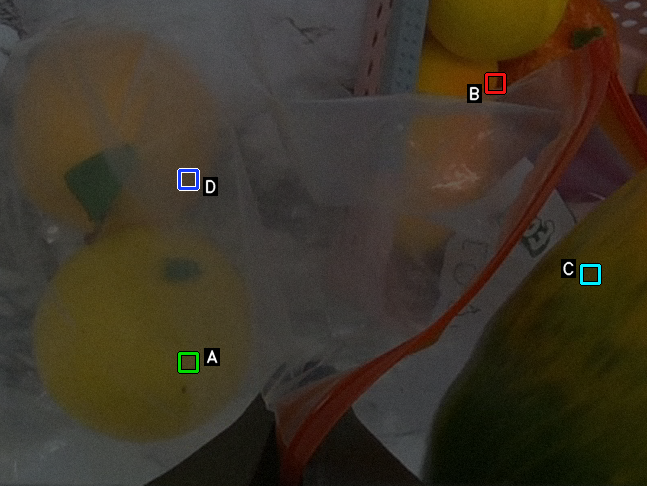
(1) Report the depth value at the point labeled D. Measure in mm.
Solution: 254
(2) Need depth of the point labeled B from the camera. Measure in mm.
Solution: 321
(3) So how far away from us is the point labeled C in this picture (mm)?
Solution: 102
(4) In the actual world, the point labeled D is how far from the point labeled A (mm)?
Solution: 76
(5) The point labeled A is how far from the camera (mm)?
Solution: 217
